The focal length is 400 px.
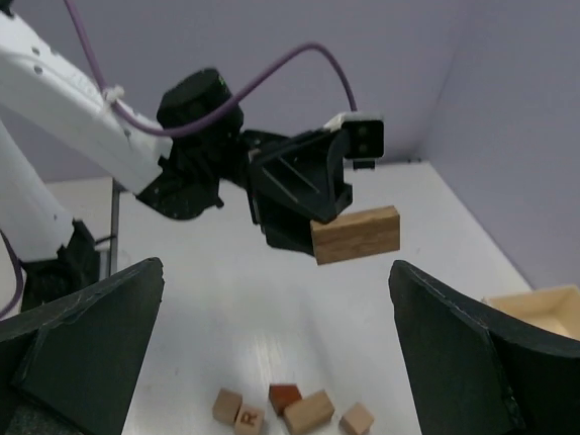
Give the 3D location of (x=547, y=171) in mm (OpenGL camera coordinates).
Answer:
(422, 75, -647)

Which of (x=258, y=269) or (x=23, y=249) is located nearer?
(x=23, y=249)

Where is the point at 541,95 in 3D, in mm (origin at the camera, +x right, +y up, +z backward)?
(408, 198, -641)

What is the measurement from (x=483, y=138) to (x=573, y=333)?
0.378 metres

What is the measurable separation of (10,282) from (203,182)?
17.06 inches

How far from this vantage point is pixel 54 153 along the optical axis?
73.3 cm

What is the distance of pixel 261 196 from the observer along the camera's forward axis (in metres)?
0.321

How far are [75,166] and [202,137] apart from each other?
51.4cm

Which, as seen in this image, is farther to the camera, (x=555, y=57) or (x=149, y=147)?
(x=555, y=57)

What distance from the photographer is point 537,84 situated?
646mm

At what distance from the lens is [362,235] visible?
0.886 feet

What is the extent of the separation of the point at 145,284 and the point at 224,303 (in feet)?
1.665

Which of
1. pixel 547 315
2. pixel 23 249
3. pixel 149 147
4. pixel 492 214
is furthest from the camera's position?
pixel 492 214

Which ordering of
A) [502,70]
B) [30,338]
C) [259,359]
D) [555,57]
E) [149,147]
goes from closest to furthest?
[30,338] → [149,147] → [259,359] → [555,57] → [502,70]

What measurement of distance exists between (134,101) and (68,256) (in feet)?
1.123

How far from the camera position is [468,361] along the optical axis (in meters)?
0.084

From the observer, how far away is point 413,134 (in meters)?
0.953

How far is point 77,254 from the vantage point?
503 millimetres

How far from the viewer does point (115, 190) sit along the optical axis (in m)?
0.793

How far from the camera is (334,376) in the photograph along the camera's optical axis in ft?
1.823

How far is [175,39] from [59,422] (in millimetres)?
686

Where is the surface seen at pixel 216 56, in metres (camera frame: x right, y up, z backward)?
(-0.129, 0.284, -0.699)
